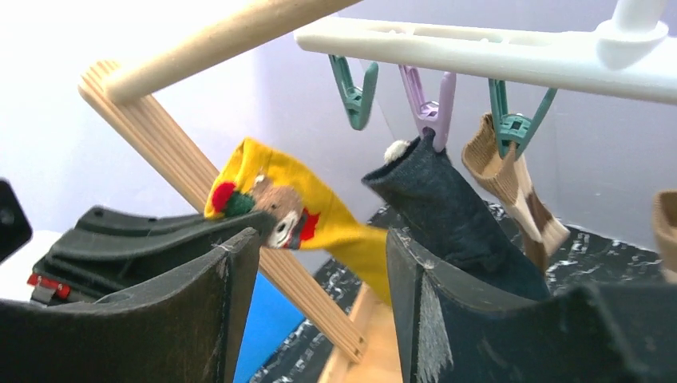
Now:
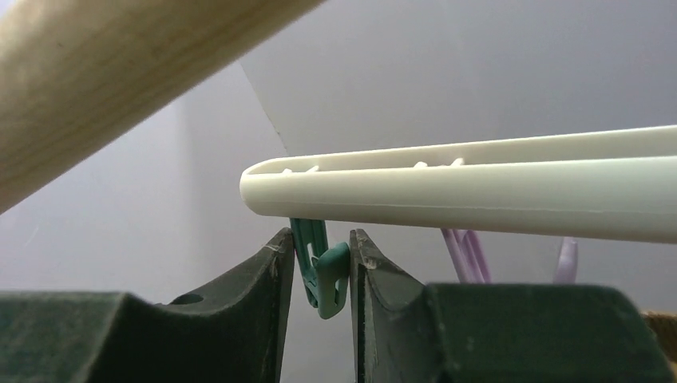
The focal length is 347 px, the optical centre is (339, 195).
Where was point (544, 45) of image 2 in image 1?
out of view
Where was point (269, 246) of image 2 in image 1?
on the gripper
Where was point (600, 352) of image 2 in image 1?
on the gripper
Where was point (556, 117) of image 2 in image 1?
out of view
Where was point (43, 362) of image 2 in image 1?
on the gripper
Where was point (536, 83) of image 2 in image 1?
out of view
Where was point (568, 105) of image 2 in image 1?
out of view
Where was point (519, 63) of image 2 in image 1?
out of view
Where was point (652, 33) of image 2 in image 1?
out of view
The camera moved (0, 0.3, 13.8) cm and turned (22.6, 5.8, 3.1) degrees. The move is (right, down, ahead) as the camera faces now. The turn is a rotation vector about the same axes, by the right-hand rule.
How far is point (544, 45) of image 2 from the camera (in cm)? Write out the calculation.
Match in image 1: out of view, so can't triangulate
Estimated depth ≈ 33.3 cm
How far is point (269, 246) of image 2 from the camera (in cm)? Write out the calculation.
Match in image 1: it moves with the camera, so can't triangulate
Estimated depth ≈ 11.8 cm
